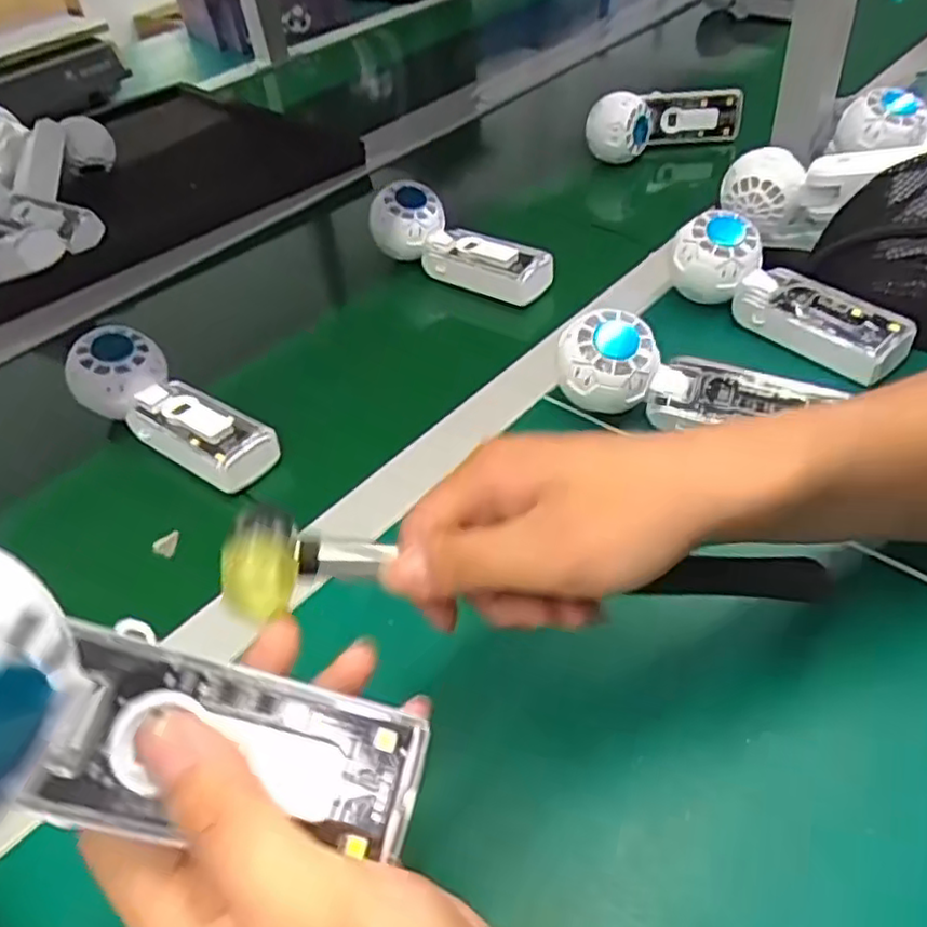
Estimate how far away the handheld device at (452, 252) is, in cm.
60.9
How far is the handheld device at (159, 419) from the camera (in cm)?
49.5
